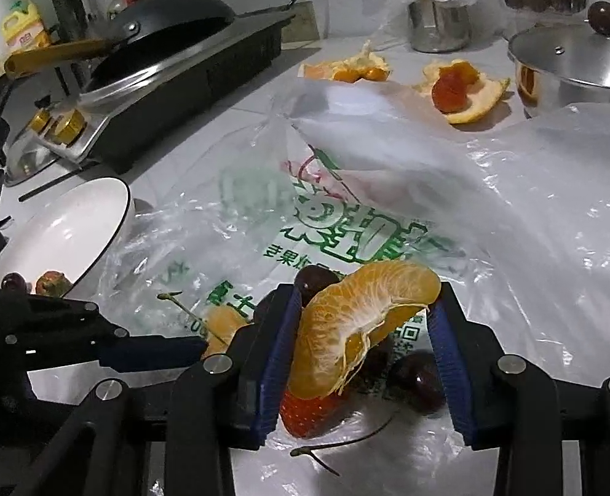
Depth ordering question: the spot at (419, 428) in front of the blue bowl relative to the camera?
I can't see the blue bowl here.
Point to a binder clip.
I can't answer that: there isn't a binder clip in the photo.
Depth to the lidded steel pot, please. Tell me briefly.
Around 0.193 m.
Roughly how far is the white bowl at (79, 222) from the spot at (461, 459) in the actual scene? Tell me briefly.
0.384 m
